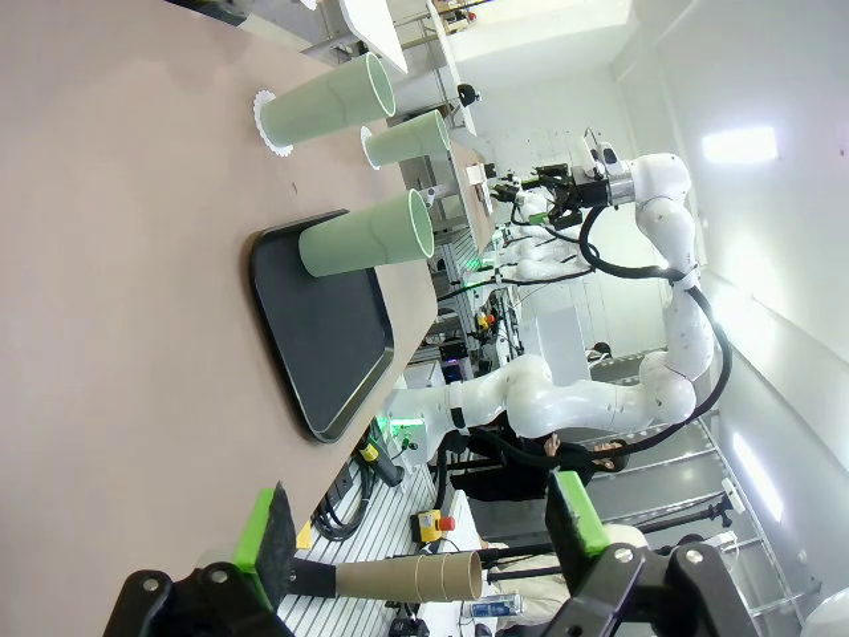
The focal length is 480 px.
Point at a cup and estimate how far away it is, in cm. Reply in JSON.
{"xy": [393, 231], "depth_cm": 54.9}
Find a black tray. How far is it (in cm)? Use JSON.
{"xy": [328, 328], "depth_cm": 63.3}
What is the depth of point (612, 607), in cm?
6.9
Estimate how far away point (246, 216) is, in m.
0.500
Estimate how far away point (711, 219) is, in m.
3.341
